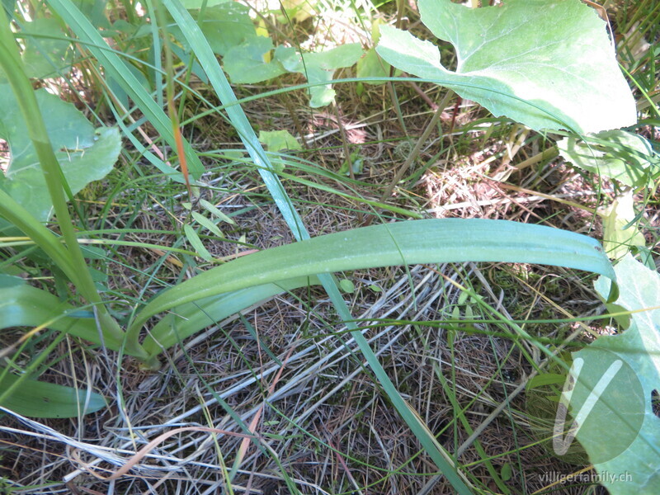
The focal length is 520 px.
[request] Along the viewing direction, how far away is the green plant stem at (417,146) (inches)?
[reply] Depth: 10 in.
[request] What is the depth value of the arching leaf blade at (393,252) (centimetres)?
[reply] It's about 18 cm away.
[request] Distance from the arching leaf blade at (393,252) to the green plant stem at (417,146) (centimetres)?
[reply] About 9 cm, straight-line.
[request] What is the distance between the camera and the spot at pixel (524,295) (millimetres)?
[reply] That's 269 mm.
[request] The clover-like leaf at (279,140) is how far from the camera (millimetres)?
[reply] Depth: 282 mm.
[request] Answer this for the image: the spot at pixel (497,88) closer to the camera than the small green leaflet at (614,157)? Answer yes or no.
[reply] yes
